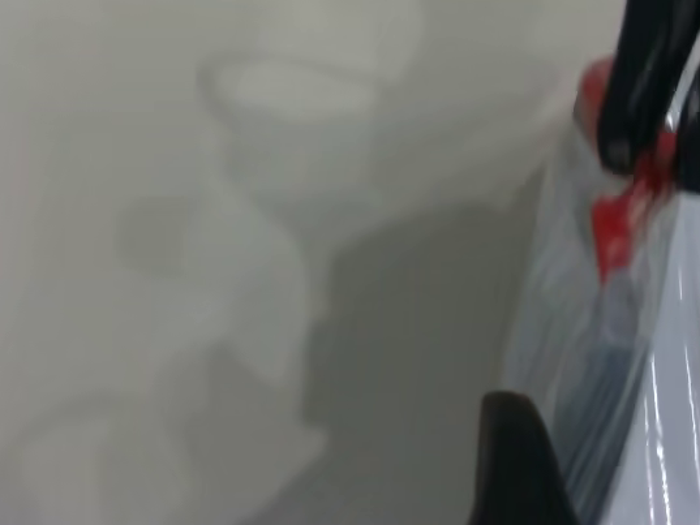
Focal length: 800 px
### Let me know how far beyond the point at (30, 322) the point at (207, 212) sits along the viewing direction. Reply in plain English.
3.7cm more distance.

### Taking 10cm as the threshold, is the point at (382, 391) beyond it from the camera?
Yep

### How far does the point at (364, 266) lie from the point of view of this shot? Reply in plain English.
Maybe 28.6cm.

### I need the actual distance from the point at (207, 212) to the point at (30, 322), not the on-screen one. Reply in plain English.
6.9cm

### Could you check if the point at (131, 226) is closer to the camera than 60cm?
Yep

